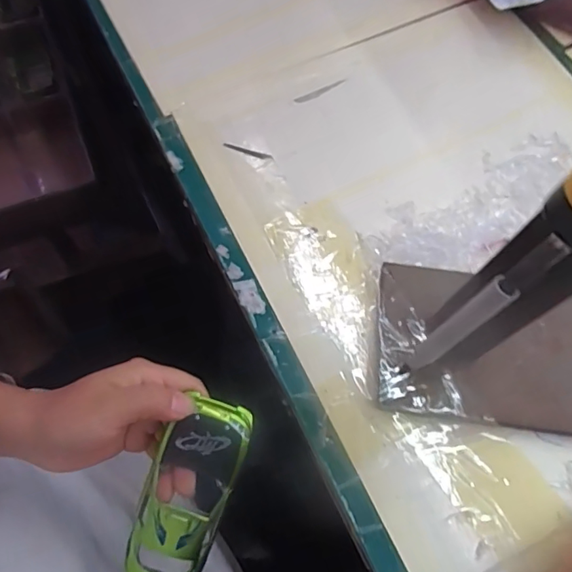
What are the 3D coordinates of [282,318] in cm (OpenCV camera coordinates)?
(-0.4, 2.2, 35.5)

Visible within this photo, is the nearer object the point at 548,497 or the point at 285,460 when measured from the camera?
the point at 548,497

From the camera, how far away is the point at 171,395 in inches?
11.86

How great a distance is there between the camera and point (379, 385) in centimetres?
33.2

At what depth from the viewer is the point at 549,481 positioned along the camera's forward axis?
32.0 centimetres

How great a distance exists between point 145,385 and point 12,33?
26.19 inches

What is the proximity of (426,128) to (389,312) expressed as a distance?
0.170m

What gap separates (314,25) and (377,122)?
4.58 inches

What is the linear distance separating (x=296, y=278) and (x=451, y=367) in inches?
4.66

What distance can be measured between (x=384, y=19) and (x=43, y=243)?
20.33 inches

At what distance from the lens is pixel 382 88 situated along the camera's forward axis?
17.28 inches

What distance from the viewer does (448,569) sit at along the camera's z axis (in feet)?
0.973

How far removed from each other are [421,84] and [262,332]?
0.841 feet

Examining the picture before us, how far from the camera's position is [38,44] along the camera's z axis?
72.7 cm

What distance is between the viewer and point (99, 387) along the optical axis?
0.293 meters

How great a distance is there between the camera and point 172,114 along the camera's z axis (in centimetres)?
42.0

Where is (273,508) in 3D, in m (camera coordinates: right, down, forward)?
(-0.019, 0.313, 0.718)

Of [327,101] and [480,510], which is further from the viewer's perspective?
[327,101]

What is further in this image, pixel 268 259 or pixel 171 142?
pixel 171 142

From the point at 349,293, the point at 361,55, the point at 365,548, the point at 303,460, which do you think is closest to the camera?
the point at 365,548

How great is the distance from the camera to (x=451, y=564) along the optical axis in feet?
0.976

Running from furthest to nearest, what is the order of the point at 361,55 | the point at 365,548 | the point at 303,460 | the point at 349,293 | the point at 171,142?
the point at 303,460, the point at 361,55, the point at 171,142, the point at 349,293, the point at 365,548

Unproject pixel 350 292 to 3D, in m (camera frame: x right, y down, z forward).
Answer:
(0.044, 0.005, 0.364)
